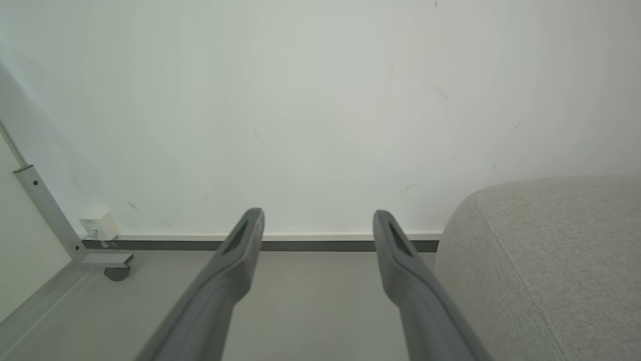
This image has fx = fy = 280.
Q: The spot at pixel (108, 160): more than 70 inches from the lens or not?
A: no
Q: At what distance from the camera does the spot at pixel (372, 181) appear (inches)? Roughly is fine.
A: 28 inches
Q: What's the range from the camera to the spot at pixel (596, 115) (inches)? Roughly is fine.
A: 22 inches
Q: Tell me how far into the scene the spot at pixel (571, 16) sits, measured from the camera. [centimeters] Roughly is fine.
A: 49 centimeters
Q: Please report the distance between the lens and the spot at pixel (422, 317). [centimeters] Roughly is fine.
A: 7 centimeters
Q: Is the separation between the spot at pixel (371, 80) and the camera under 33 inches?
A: yes
